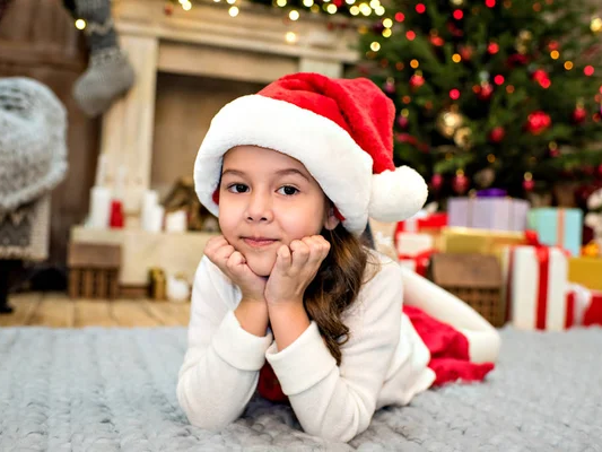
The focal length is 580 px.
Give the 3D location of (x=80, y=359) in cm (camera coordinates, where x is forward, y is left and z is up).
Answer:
(109, 42, -25)

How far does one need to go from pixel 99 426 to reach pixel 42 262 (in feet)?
6.57

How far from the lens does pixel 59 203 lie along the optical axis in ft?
8.41

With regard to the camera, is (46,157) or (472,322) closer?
(472,322)

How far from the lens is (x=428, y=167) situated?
7.97ft

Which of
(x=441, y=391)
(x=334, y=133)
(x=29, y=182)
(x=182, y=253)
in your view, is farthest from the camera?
(x=182, y=253)

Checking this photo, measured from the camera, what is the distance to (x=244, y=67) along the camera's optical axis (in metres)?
2.74

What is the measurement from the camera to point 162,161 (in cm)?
289

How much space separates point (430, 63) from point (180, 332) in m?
1.49

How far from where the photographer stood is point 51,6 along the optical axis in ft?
8.30

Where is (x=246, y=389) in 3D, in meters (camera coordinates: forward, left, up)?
(0.68, 0.06, -0.19)

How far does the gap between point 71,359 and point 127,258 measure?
1301mm

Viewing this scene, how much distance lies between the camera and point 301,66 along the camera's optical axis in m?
2.78

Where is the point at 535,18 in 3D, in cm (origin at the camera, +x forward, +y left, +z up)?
(240, -97, 86)

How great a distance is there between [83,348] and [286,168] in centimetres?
76

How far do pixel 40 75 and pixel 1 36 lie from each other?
0.72 ft

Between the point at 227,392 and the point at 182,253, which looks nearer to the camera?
the point at 227,392

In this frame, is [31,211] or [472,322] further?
[31,211]

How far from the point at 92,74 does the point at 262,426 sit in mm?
1961

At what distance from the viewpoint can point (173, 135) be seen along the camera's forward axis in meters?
2.89

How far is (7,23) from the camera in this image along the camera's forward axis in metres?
2.47

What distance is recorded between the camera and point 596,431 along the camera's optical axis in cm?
80

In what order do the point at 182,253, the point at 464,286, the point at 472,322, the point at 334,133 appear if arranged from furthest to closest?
the point at 182,253 → the point at 464,286 → the point at 472,322 → the point at 334,133
